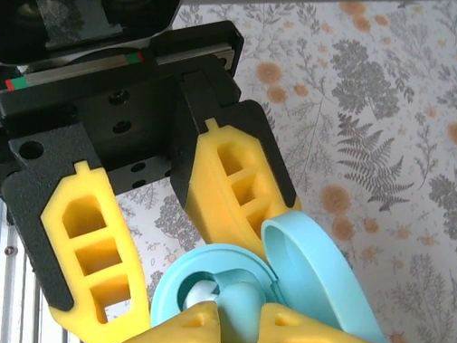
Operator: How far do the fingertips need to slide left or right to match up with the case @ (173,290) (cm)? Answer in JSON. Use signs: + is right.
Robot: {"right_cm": -1.8}
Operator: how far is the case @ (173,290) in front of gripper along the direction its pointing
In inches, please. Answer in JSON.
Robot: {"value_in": 0.3}
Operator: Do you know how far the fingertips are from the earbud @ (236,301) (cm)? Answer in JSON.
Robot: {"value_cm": 0.8}
